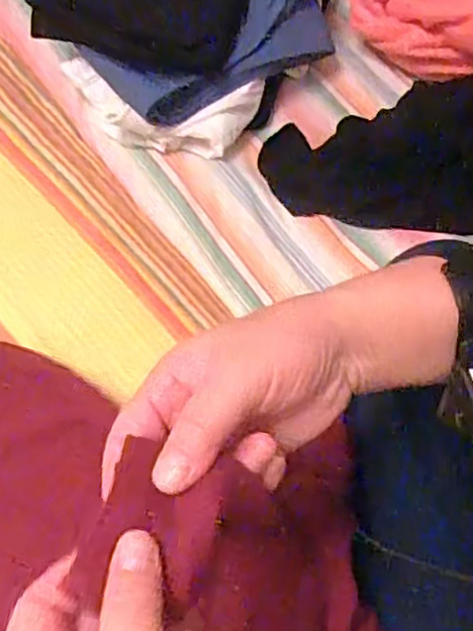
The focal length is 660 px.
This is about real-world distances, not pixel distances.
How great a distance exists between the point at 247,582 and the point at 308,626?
0.048 m

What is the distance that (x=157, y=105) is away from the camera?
2.180ft

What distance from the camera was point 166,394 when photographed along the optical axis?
299 mm

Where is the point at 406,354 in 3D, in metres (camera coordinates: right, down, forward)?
(0.082, 0.018, 0.316)

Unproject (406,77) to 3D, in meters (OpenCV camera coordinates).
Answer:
(0.201, -0.281, 0.745)

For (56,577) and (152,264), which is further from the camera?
(152,264)

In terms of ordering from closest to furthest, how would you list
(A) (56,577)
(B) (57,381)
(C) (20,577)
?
(A) (56,577) < (C) (20,577) < (B) (57,381)

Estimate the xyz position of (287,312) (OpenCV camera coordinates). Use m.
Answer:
(0.024, -0.002, 0.309)

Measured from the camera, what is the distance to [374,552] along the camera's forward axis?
1.503ft

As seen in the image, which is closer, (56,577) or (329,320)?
(56,577)

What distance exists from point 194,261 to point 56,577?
399 millimetres

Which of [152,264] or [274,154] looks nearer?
[152,264]

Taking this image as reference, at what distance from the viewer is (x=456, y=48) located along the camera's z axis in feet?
2.244

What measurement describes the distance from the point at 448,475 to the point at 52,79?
596mm

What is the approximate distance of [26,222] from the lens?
2.048 ft

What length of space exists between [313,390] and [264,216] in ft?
1.250

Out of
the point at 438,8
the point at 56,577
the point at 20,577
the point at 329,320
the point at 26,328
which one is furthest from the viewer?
the point at 438,8

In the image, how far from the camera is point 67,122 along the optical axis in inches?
28.21

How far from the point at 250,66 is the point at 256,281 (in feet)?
0.833

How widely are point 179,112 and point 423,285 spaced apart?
0.425 m

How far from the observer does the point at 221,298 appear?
2.023 feet

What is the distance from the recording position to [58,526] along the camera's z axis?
472 mm

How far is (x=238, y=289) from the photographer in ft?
2.030
